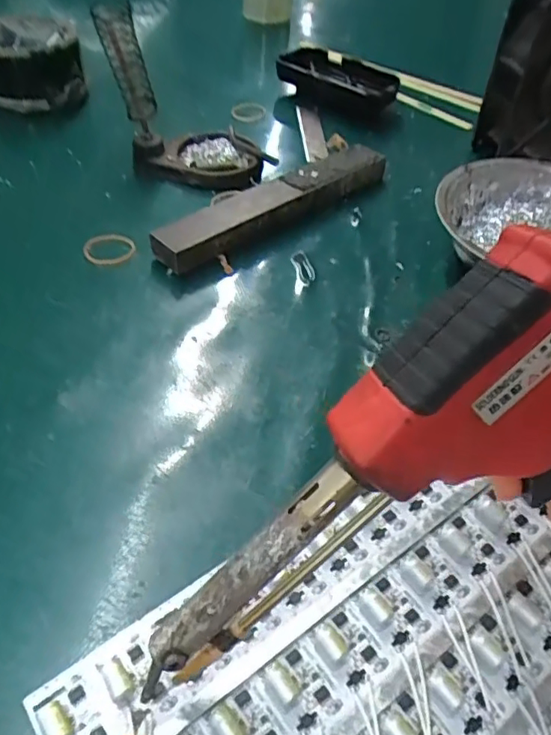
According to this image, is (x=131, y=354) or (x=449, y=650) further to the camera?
(x=131, y=354)

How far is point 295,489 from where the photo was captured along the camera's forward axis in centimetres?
26.5

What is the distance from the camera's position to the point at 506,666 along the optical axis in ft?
0.708

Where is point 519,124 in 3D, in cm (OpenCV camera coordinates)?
(18.4, -18.3, 44.5)

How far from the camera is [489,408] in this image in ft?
0.513

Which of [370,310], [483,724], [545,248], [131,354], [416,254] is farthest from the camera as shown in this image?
[416,254]

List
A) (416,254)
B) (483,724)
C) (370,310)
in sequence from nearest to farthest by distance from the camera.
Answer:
(483,724) → (370,310) → (416,254)

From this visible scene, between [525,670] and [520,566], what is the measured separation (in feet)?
0.129

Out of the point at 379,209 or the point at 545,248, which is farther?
the point at 379,209

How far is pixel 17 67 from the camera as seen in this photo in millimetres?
482

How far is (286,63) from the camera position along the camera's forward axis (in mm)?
552

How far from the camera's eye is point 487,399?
0.154 metres

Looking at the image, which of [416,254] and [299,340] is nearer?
[299,340]

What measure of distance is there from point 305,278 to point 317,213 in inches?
2.66

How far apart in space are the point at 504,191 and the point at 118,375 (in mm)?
283

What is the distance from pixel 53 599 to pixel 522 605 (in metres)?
0.181

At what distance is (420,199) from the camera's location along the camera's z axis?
437 mm

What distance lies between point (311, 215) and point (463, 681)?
0.292 metres

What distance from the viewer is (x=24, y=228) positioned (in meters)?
0.397

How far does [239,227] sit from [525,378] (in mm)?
252

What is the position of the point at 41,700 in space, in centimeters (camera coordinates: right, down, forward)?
(-8.1, 11.5, 20.3)

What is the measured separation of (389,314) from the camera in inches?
13.60

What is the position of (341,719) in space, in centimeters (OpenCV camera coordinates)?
(2.3, 12.1, 20.2)
